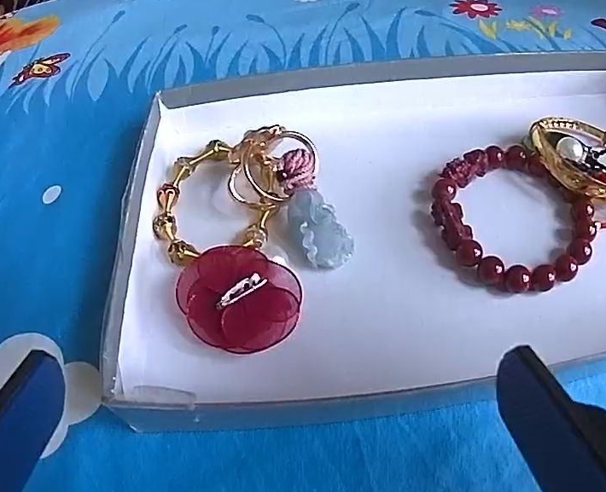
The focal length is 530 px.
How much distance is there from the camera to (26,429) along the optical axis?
89 millimetres

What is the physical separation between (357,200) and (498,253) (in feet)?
0.223

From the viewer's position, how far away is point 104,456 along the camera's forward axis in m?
0.180

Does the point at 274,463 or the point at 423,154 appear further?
the point at 423,154

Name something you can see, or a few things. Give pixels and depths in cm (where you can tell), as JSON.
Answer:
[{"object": "red flower brooch", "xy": [238, 299], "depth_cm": 19.0}, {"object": "pale jade pendant", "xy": [323, 232], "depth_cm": 21.6}, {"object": "gold link bracelet", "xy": [188, 201]}, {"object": "white floor", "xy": [454, 329], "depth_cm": 19.9}, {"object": "gold bangle", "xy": [575, 154]}, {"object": "dark red bead bracelet", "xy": [511, 215]}]

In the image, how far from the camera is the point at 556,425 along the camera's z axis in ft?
0.278

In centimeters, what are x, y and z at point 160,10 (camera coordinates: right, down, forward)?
(-11.0, -18.1, 36.7)

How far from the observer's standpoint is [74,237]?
9.70 inches

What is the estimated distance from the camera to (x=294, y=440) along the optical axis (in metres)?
0.181

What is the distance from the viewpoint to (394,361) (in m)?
0.194

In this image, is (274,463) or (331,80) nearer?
(274,463)

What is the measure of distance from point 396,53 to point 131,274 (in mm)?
215

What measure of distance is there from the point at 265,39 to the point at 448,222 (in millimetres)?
197

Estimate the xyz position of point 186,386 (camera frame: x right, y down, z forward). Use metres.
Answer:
(-0.044, 0.054, 0.194)

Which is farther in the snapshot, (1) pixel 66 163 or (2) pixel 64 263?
(1) pixel 66 163

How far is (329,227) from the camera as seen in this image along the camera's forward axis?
21.7 cm

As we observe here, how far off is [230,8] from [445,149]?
21.2cm

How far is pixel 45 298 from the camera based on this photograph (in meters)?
0.226
